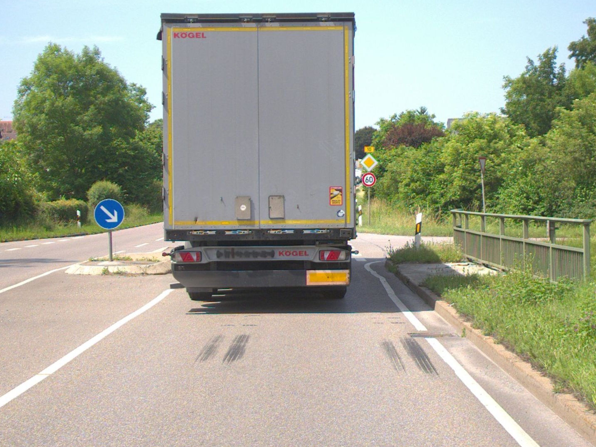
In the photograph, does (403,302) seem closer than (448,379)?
No

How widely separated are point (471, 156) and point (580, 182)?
849cm

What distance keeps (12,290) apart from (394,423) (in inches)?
548

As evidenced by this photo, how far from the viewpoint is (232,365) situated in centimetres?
1328

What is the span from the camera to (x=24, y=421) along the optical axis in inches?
387

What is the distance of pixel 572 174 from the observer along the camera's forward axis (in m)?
57.2

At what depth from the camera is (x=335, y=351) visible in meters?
14.4

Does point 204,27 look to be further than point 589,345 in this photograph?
Yes

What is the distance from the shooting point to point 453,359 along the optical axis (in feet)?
45.2

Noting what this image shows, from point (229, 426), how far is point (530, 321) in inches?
224

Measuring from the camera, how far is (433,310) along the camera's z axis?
19106 millimetres

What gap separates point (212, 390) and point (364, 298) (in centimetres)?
1021

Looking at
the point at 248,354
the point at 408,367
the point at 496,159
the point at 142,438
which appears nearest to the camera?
the point at 142,438

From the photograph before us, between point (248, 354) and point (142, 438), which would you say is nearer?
point (142, 438)

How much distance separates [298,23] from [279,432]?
9704 millimetres

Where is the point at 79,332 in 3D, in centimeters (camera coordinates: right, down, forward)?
(-251, 125, 1648)

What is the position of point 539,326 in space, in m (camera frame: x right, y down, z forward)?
(2.37, 1.00, 14.00)

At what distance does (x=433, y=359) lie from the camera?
45.6 feet

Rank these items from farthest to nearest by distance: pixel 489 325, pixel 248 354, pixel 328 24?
1. pixel 328 24
2. pixel 489 325
3. pixel 248 354

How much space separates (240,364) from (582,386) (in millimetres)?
3960

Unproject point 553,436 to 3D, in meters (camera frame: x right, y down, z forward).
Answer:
(1.69, 1.40, 9.44)

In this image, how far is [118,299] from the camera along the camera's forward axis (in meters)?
21.5

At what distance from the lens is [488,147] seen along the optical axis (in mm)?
63316
